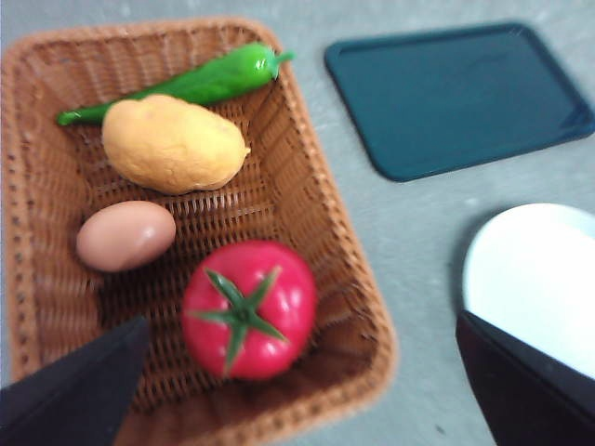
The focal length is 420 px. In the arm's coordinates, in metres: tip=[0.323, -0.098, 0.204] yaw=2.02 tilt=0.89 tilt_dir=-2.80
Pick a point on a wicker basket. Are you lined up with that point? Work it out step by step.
Wicker basket: at (344, 231)
Going straight down, the gripper lands at: (274, 393)
Error right in the picture ≈ 0.039 m
Error up in the picture ≈ 0.095 m
Picture right, in the arm's axes = (cos(yaw), sin(yaw)) = (cos(2.02), sin(2.02)) = (-0.434, 0.901)
Picture up, in the arm's axes = (-sin(yaw), cos(yaw)) = (-0.901, -0.434)
Move = error right · picture right + error up · picture up = 0.039 · (-0.434, 0.901) + 0.095 · (-0.901, -0.434) = (-0.103, -0.006) m
Goal = tip + move = (0.323, -0.098) + (-0.103, -0.006) = (0.220, -0.104) m
Length of the move = √((-0.103)² + (-0.006)²) = 0.103 m
Lined up (within 0.02 m)? 0.103 ≥ 0.02, so no
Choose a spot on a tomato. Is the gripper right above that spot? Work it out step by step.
Tomato: at (248, 308)
Going straight down, the gripper lands at: (274, 393)
Error right in the picture ≈ -0.018 m
Error up in the picture ≈ 0.036 m
Picture right, in the arm's axes = (cos(yaw), sin(yaw)) = (cos(2.02), sin(2.02)) = (-0.434, 0.901)
Picture up, in the arm's axes = (-sin(yaw), cos(yaw)) = (-0.901, -0.434)
Move = error right · picture right + error up · picture up = -0.018 · (-0.434, 0.901) + 0.036 · (-0.901, -0.434) = (-0.025, -0.032) m
Goal = tip + move = (0.323, -0.098) + (-0.025, -0.032) = (0.298, -0.130) m
Length of the move = √((-0.025)² + (-0.032)²) = 0.041 m
Lined up (within 0.02 m)? 0.041 ≥ 0.02, so no
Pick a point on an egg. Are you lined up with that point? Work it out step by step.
Egg: at (125, 235)
Going straight down, the gripper lands at: (274, 393)
Error right in the picture ≈ -0.096 m
Error up in the picture ≈ 0.089 m
Picture right, in the arm's axes = (cos(yaw), sin(yaw)) = (cos(2.02), sin(2.02)) = (-0.434, 0.901)
Picture up, in the arm's axes = (-sin(yaw), cos(yaw)) = (-0.901, -0.434)
Move = error right · picture right + error up · picture up = -0.096 · (-0.434, 0.901) + 0.089 · (-0.901, -0.434) = (-0.039, -0.125) m
Goal = tip + move = (0.323, -0.098) + (-0.039, -0.125) = (0.284, -0.223) m
Length of the move = √((-0.039)² + (-0.125)²) = 0.131 m
Lined up (within 0.02 m)? 0.131 ≥ 0.02, so no
